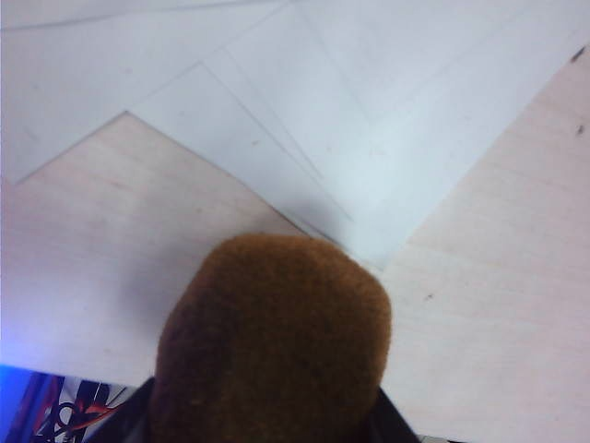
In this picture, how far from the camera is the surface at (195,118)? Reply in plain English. The surface at (195,118) sits about 11 cm away.
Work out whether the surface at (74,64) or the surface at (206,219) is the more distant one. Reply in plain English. The surface at (206,219).
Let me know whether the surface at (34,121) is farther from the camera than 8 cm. yes
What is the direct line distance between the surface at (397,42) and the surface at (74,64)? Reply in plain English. That's roughly 8 cm.
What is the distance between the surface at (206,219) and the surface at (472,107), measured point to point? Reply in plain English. About 8 cm.
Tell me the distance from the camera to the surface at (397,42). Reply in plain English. About 11 cm.
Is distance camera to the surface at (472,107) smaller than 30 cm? yes
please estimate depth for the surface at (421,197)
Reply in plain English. The camera is 13 cm from the surface at (421,197).
